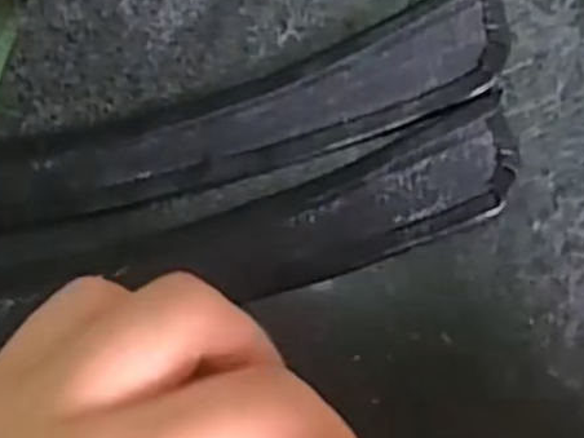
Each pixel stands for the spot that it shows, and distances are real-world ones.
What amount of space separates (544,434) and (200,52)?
0.398 ft

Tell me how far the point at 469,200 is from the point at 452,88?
27 mm

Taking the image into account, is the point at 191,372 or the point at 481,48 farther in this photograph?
the point at 481,48

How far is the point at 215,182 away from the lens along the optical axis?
21.1 centimetres

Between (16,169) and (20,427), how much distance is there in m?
0.08

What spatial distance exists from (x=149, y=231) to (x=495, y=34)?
0.309 ft

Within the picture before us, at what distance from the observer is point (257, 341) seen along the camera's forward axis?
7.00 inches

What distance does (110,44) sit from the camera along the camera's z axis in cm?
21.8

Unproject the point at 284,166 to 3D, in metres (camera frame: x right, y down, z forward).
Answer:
(-0.002, -0.012, 0.211)

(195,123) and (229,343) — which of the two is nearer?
(229,343)

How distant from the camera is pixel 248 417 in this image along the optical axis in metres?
0.16

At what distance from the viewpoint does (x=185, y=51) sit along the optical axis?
21.8 centimetres

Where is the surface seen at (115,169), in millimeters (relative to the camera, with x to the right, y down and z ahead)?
(-42, -12, 209)

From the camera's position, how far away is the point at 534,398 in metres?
0.20

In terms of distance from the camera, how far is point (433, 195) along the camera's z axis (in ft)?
0.68

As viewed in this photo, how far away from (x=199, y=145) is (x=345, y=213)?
3.8 centimetres

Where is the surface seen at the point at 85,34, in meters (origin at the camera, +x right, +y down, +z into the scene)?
(-0.051, -0.046, 0.219)

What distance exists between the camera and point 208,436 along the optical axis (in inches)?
6.18

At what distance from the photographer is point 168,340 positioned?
16.5 centimetres

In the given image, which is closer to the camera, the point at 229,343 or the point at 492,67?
the point at 229,343
